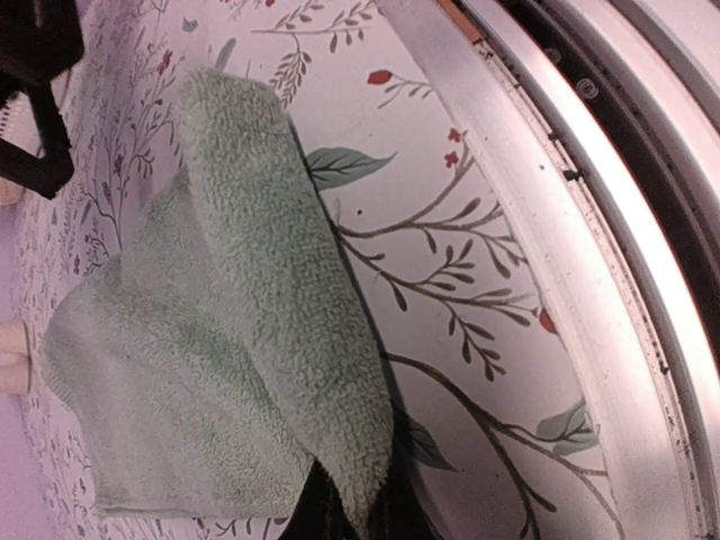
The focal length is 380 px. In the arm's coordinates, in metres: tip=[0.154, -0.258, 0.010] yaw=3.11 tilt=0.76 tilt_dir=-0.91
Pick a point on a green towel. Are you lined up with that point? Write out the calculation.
Green towel: pixel (214, 360)
Going straight down, the gripper lands at: (372, 449)
Gap right in the picture: about -0.051 m
Gap up in the picture: about 0.022 m
Picture right, in the arm's axes = (cos(yaw), sin(yaw)) = (cos(3.11), sin(3.11)) = (-1.000, 0.032)
Picture up, in the arm's axes = (-sin(yaw), cos(yaw)) = (-0.032, -1.000)
Move = gap right * picture right + gap up * picture up = -0.051 * (-1.000, 0.032) + 0.022 * (-0.032, -1.000) = (0.050, -0.024) m
New position = tip + move = (0.154, -0.258) + (0.050, -0.024) = (0.204, -0.282) m
Distance to move = sqrt(0.050^2 + (-0.024)^2) = 0.055 m
Lined up (within 0.02 m)? 0.055 >= 0.02, so no
